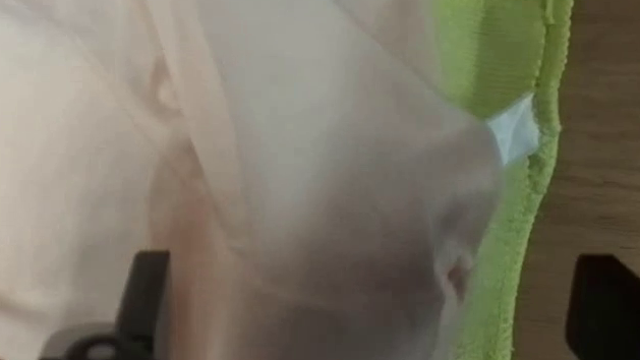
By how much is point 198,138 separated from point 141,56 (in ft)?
0.081

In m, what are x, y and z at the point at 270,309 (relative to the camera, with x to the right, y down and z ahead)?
(-0.012, 0.030, 0.173)

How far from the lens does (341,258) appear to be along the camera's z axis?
0.172 metres

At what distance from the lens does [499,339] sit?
0.836 ft

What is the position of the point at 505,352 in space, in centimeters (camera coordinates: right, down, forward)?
(6.0, 5.7, 25.5)

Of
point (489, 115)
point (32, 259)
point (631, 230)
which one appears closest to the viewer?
point (32, 259)

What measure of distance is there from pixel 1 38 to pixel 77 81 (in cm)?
2.0

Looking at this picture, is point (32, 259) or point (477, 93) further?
point (477, 93)

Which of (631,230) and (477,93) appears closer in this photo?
(477,93)

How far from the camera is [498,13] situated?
24.1cm

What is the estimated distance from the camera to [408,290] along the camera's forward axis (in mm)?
180

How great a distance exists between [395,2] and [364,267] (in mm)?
77

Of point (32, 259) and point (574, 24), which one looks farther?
point (574, 24)

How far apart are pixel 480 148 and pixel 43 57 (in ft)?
0.345

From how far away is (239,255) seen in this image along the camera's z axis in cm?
18.1

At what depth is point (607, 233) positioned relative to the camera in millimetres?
266

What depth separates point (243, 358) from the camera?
0.570 feet

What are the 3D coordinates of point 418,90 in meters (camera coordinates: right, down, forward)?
(0.023, -0.021, 0.181)

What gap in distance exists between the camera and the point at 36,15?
6.68 inches

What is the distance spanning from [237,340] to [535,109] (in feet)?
0.404

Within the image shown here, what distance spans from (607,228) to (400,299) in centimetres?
11.7

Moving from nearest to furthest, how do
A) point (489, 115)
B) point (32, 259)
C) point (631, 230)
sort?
1. point (32, 259)
2. point (489, 115)
3. point (631, 230)

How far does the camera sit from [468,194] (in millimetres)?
181
